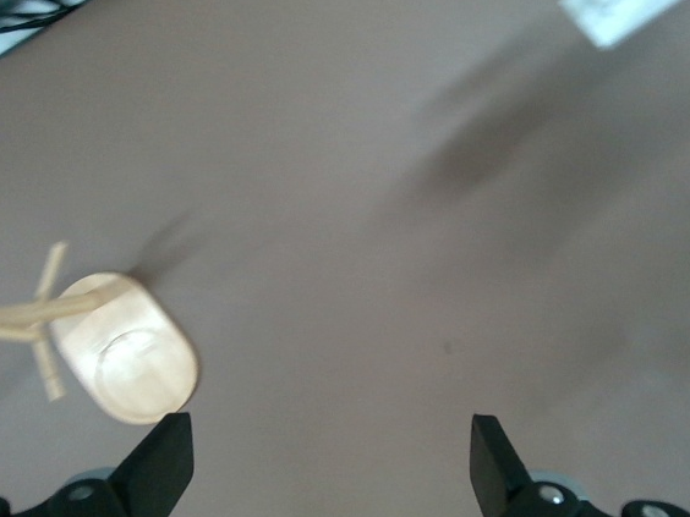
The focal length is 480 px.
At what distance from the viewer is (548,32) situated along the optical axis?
0.705 m

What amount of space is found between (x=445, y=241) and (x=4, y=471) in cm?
67.9

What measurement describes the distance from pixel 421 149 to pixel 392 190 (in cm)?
7.4

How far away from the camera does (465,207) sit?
69.2 centimetres

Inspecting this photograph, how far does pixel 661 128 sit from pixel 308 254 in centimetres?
57.8

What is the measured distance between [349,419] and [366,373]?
71 mm

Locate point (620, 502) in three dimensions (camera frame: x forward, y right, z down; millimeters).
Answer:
(705, 425, 377)

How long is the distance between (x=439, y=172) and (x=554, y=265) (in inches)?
8.80

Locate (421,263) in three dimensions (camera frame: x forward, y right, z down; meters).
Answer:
(0.686, 0.111, 0.007)

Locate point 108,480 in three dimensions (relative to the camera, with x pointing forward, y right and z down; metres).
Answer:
(0.115, -0.057, 0.054)

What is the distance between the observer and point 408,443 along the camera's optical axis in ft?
2.238

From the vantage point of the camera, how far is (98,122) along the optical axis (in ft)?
2.150

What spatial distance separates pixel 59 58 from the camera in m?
0.653

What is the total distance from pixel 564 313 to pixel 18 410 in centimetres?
78.1

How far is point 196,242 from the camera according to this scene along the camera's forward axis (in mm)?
664

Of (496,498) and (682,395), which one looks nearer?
(496,498)

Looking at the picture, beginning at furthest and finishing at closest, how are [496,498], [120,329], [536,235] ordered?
[536,235] → [120,329] → [496,498]

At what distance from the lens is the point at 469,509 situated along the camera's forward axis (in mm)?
688

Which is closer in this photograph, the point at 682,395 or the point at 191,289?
the point at 191,289

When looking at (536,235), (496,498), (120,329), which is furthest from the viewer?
(536,235)

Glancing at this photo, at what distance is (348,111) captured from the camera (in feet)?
2.235

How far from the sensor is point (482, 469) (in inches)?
5.33

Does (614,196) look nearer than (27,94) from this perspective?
No
